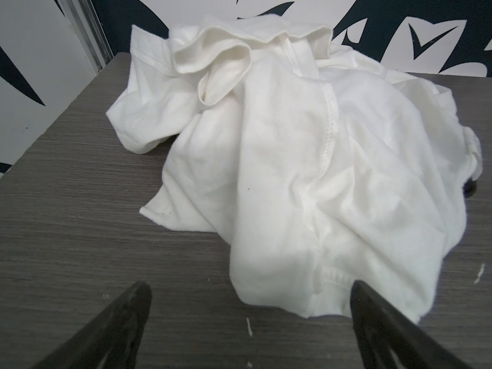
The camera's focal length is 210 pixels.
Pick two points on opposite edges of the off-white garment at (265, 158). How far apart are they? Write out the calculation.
Actual size: about 27.8 cm
Edge pixels: (107, 113), (466, 215)
Size in pixels = sqrt((466 - 107)^2 + (215 - 113)^2) = 373 px
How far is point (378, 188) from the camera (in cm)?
12.8
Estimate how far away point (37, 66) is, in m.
0.295
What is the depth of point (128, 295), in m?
0.077
